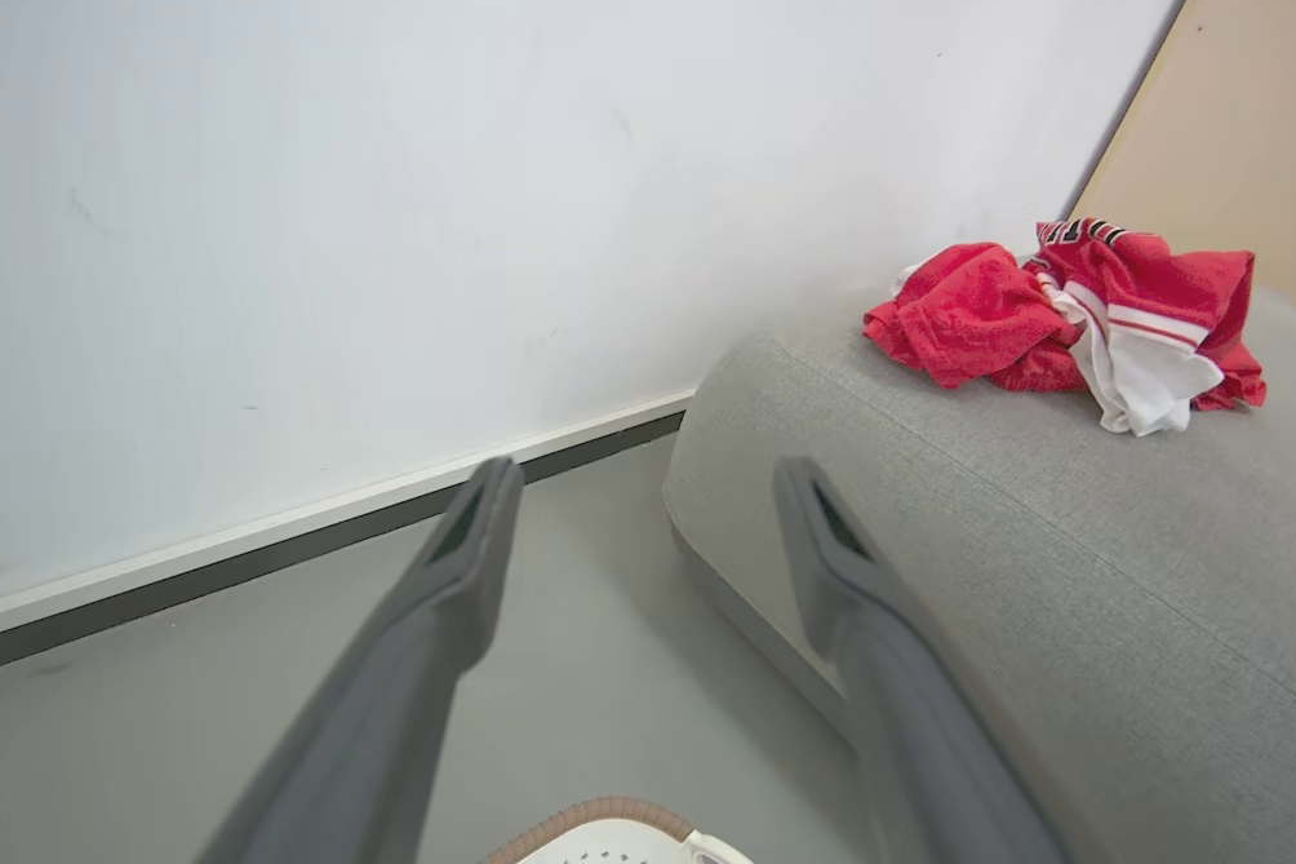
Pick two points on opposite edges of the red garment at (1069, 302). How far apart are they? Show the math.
True size ~ 12.7 cm
Endpoints: (1062, 389), (1076, 220)
Size in pixels = sqrt((1076 - 1062)**2 + (389 - 220)**2) = 170 px
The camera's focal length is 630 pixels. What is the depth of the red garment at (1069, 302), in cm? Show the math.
Distance from the camera = focal length * true size / size in pixels = 630 * 12.7 / 170 = 47.1 cm
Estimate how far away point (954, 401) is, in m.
0.465
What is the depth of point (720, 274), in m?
0.813
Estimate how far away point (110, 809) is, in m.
0.432
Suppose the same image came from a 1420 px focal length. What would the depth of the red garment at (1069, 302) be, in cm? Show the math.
Distance from the camera = focal length * true size / size in pixels = 1420 * 12.7 / 170 = 106.1 cm
